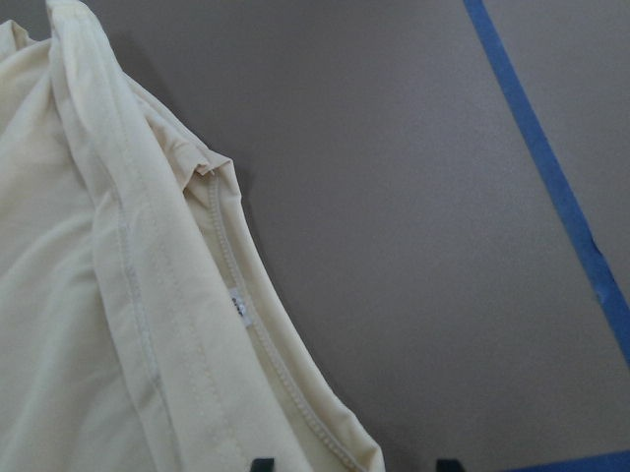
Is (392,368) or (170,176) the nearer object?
(392,368)

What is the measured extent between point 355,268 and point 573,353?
9.4 cm

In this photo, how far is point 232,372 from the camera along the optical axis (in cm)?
17.4

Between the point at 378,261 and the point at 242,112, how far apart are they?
4.66 inches

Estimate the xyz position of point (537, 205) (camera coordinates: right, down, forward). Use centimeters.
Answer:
(10.1, -1.3, 20.7)

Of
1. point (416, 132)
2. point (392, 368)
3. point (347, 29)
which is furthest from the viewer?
point (347, 29)

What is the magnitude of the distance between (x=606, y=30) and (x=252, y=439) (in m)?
0.265

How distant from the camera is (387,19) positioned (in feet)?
0.882

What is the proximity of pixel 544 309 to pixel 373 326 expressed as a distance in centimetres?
7.1

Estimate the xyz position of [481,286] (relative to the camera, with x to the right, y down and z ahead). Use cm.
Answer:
(7.1, 2.2, 19.6)

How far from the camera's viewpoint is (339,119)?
9.62 inches

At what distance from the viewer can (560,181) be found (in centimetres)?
21.0

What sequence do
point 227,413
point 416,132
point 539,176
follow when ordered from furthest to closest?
point 416,132 → point 539,176 → point 227,413

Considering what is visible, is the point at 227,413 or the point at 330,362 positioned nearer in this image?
the point at 227,413

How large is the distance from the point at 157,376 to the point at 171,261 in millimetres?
49

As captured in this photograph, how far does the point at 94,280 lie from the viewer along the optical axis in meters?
0.224

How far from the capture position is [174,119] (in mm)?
258

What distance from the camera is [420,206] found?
21.6 cm

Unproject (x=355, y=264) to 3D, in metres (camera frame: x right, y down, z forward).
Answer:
(0.018, 0.014, 0.209)

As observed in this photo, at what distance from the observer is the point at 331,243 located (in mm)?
216

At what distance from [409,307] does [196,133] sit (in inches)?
6.03

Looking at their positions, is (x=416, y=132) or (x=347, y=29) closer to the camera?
(x=416, y=132)

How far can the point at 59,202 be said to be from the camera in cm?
25.1
